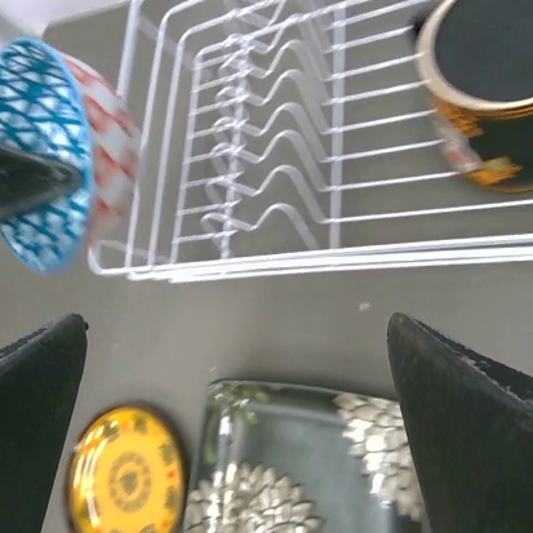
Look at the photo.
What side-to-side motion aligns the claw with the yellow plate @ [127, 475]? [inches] Best guess: 4.5 inches to the left.
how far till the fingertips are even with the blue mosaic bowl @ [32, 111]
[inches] Estimated 6.9 inches.
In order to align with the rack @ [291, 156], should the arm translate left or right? right
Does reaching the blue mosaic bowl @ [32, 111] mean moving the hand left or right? Going by the photo, left.
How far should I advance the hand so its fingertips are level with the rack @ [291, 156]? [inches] 12.5 inches.
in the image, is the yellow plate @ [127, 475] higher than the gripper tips No.
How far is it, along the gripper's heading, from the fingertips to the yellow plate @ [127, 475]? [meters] Roughly 0.071 meters.
